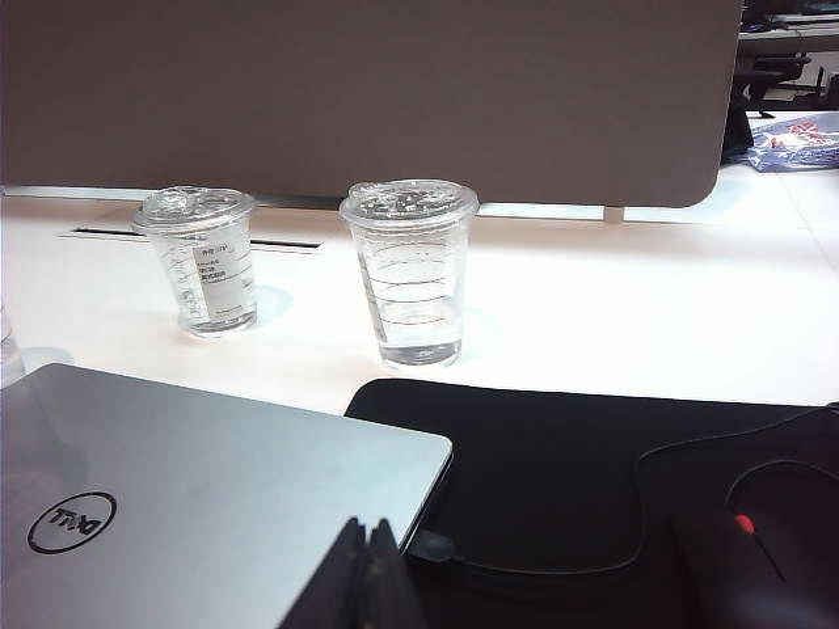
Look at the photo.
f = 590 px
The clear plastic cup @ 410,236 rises 13 cm from the table.
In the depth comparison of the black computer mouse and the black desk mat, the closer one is the black computer mouse.
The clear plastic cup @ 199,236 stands 11 cm high.
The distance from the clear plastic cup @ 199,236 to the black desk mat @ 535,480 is 30 cm.
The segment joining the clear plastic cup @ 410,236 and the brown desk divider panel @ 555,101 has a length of 34 cm.
